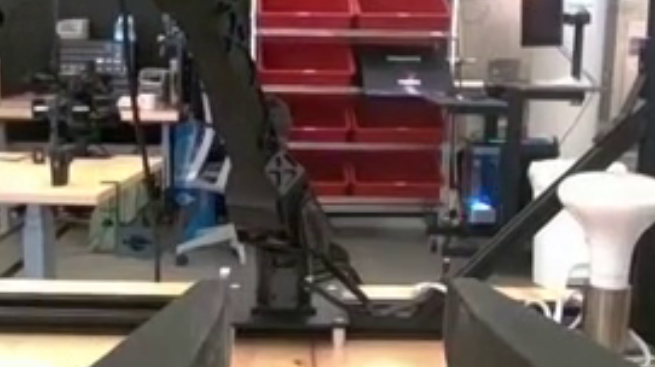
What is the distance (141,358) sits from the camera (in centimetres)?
7.9

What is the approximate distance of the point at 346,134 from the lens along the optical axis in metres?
4.425

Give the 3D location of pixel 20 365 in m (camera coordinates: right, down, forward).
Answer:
(-0.273, 0.162, 0.677)

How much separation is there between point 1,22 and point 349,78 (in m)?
3.999

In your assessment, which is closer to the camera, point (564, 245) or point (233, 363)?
point (233, 363)

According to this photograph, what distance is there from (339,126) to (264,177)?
3.751 m

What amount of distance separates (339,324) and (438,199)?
350.4 cm

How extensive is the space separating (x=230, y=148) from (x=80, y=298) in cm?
25.5

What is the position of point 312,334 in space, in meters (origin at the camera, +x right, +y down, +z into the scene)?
(-0.016, 0.149, 0.773)

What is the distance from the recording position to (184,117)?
4335 millimetres

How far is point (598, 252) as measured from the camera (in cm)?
69.2

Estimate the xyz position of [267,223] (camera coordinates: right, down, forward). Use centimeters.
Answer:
(-5.8, 3.8, 73.4)

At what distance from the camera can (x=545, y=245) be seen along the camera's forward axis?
2.798ft

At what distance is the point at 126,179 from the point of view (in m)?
2.066

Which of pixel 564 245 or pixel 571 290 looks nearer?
pixel 571 290

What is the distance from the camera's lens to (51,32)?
459.1 centimetres

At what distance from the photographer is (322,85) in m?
4.490

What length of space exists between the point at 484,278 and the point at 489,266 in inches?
0.50

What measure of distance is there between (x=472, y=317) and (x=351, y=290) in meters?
0.735

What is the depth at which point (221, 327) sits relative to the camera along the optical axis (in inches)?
3.65
